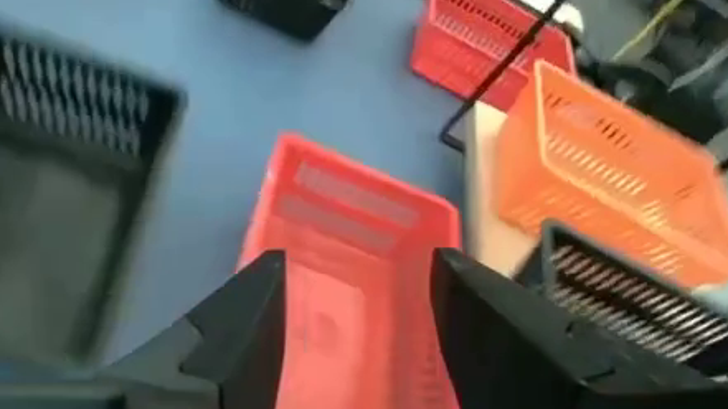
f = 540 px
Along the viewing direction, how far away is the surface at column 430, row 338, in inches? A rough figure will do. 12in, roughly.
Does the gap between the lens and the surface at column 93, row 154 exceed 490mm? No.
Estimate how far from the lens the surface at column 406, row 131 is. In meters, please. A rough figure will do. The depth is 0.43m.
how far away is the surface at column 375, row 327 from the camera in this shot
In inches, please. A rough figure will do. 12in.
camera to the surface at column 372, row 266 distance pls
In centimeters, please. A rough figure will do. Somewhere near 34cm.
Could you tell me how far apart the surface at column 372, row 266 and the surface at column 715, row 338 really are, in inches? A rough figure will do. About 7in.
